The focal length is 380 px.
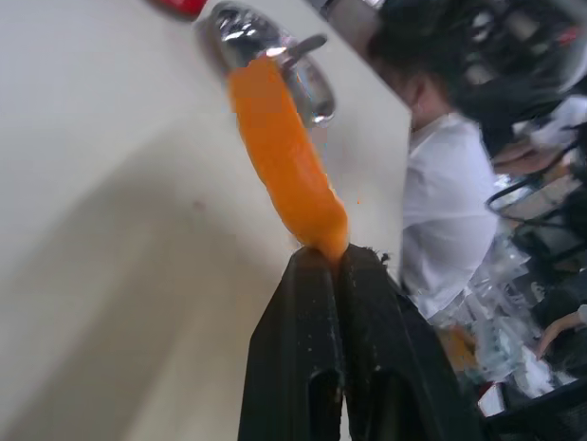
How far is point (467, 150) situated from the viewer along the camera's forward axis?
0.768 metres

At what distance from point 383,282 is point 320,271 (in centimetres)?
1.2

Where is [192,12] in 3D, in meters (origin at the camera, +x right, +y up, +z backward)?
(-0.082, 0.169, -0.303)

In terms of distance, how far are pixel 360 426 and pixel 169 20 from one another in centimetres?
30.6

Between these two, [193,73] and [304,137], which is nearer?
[304,137]

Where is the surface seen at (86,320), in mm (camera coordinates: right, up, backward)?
(-72, -35, -130)

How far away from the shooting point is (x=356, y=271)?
0.074 m

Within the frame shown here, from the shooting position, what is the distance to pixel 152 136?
206 millimetres

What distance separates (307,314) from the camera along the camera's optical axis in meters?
0.064

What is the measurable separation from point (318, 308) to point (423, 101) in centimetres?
84.5

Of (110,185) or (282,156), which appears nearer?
(282,156)

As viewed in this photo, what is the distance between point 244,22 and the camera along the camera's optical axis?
1.098ft

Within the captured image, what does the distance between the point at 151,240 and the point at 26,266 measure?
4.8 centimetres

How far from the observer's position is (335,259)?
8.1cm

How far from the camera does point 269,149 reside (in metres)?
0.083

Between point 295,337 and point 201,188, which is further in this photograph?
point 201,188

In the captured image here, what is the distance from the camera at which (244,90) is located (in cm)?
8.9

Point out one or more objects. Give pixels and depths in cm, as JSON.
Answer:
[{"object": "orange crust", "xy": [283, 153], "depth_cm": 8.1}]
